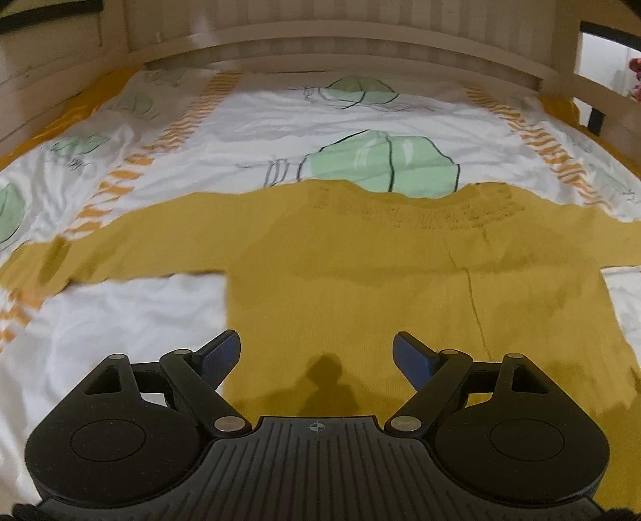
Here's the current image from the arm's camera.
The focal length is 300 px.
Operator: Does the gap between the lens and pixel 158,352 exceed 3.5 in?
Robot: Yes.
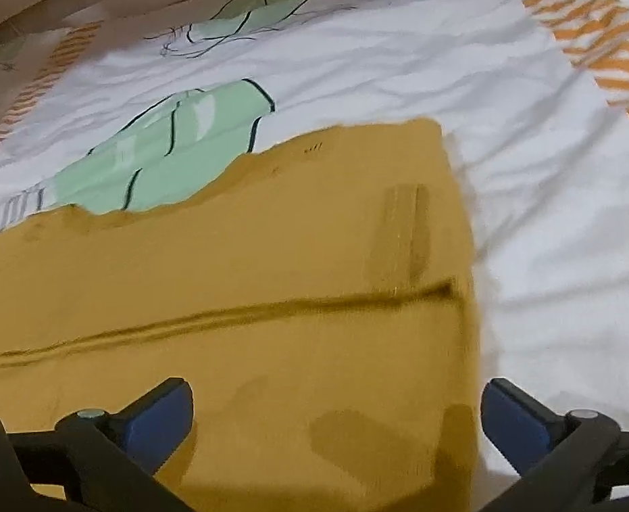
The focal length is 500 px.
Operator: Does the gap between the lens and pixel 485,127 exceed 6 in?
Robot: Yes.
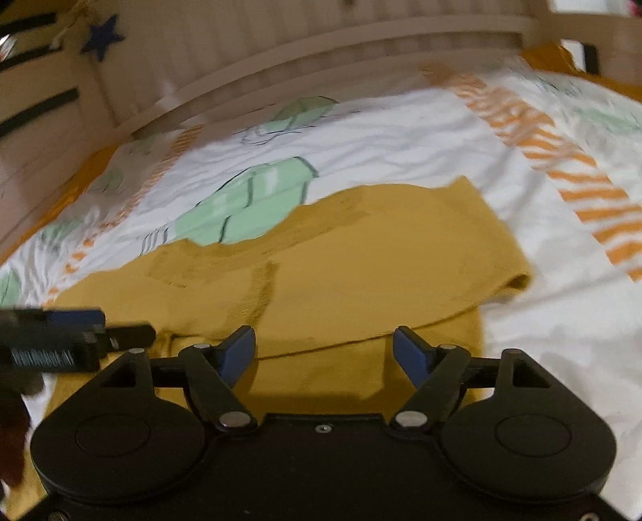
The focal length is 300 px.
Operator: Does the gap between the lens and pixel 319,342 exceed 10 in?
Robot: No.
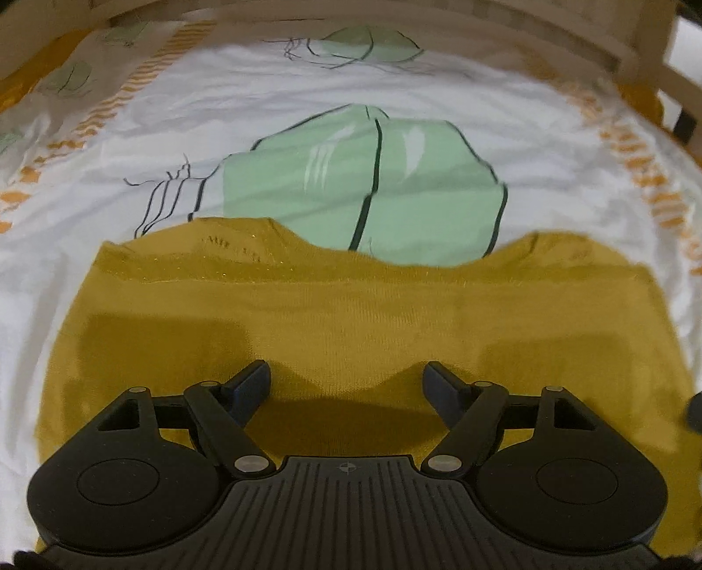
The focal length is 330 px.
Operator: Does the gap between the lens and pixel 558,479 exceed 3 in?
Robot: No.
